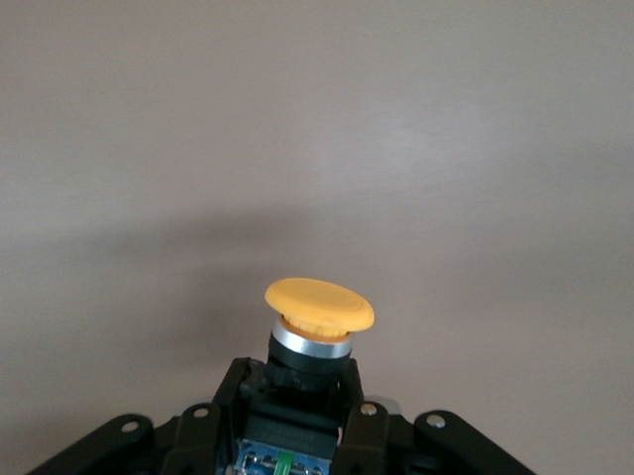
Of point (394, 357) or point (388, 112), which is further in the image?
point (394, 357)

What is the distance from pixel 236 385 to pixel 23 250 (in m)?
0.285

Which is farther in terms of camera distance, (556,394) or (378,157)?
(556,394)

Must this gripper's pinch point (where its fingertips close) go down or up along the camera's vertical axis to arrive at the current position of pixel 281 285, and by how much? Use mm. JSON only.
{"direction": "up", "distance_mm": 42}

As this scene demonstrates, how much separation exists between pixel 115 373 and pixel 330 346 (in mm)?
287

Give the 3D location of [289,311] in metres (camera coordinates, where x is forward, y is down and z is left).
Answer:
(0.130, 0.024, 0.010)

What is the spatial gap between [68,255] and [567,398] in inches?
17.88

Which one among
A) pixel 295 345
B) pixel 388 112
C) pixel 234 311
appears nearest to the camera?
pixel 295 345

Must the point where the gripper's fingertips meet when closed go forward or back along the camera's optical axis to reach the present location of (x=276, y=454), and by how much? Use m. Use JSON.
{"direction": "back", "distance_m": 0.033}

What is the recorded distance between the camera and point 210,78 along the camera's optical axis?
0.301 metres

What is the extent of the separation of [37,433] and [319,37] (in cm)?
41.8

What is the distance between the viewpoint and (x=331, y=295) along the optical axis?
0.145m

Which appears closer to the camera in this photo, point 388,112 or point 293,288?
point 293,288

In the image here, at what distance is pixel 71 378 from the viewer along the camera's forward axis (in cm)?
33.2

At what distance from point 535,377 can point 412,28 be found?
317mm

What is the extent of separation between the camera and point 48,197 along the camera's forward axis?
0.311m

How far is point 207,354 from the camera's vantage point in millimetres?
332

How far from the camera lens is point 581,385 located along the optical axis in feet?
1.124

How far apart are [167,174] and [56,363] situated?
0.193 m

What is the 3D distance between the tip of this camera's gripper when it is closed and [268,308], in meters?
0.167

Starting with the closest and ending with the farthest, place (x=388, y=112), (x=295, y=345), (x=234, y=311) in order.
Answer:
1. (x=295, y=345)
2. (x=388, y=112)
3. (x=234, y=311)

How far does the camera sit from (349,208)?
1.041 ft

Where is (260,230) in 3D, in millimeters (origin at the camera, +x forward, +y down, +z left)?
(318, -7, 49)

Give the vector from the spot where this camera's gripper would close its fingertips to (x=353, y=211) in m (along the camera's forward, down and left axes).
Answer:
(0.154, -0.083, -0.039)

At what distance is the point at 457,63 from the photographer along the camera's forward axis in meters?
0.303

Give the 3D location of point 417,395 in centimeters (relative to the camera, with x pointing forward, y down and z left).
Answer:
(34.1, 14.0, -8.8)

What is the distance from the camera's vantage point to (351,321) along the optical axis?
5.14 inches
